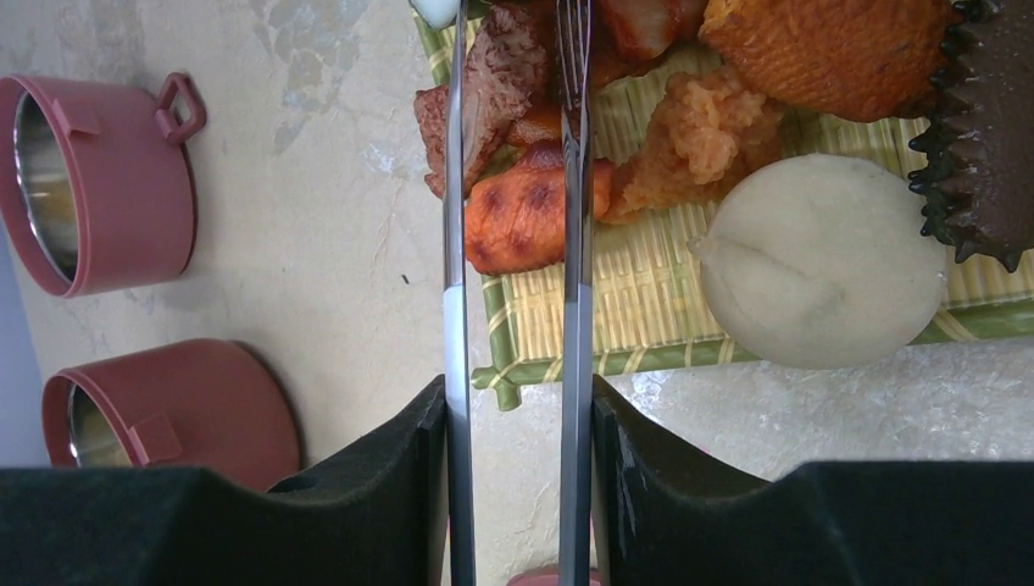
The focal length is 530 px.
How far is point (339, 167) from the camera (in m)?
0.282
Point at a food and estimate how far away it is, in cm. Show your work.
Location: (820, 263)
Opposite edges: (770, 164), (868, 360)
Size in pixels = sqrt((868 - 770)^2 + (360 - 164)^2) = 219 px
Real size: about 5.6 cm
Depth = focal length * real size / size in pixels = 530 * 5.6 / 219 = 13.6 cm
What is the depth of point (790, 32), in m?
0.127
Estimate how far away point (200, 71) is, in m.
0.333
